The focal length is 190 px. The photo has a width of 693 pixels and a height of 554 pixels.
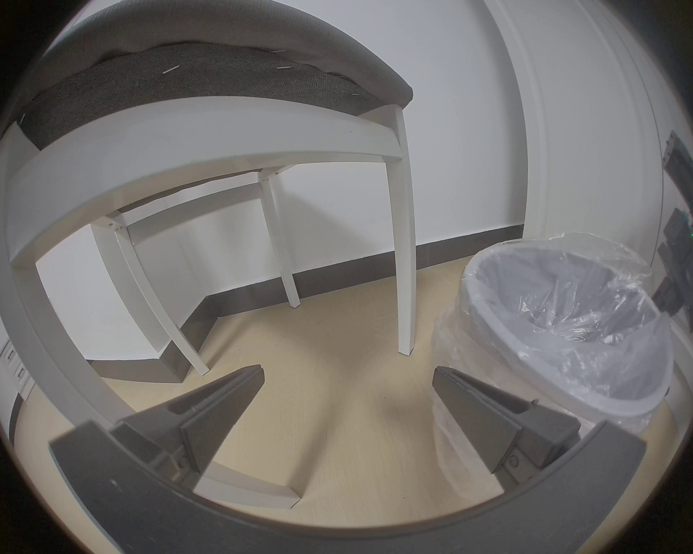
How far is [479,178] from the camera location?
554 millimetres

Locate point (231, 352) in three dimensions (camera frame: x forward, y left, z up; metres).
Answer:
(0.436, 0.313, -0.205)

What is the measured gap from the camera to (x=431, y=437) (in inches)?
8.24

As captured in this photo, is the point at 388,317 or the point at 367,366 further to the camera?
the point at 388,317

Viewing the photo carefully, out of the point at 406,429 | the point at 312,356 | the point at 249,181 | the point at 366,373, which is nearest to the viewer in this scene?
the point at 406,429

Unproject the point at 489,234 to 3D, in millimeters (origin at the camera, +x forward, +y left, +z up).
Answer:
(659, -601, 180)

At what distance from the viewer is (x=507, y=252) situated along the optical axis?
0.582 ft

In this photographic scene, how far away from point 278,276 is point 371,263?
30.7cm

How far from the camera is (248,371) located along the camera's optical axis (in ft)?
0.267

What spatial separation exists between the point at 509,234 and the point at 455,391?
0.969m

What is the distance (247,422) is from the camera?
266 millimetres

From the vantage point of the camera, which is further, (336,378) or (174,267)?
(174,267)

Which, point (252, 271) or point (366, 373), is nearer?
point (366, 373)

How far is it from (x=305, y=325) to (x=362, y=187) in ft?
1.405

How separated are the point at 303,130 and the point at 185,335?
1.927 feet

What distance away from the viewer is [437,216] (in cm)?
59.3

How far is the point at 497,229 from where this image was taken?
25.90 inches

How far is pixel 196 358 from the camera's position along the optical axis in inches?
13.82

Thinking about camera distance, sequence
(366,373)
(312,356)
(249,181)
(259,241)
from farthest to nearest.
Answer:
(259,241)
(249,181)
(312,356)
(366,373)

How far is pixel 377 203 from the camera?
543 mm

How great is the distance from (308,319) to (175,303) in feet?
1.267

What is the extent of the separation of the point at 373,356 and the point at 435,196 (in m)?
0.532

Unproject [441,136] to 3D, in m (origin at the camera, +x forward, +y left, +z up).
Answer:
(0.475, -0.306, 0.452)
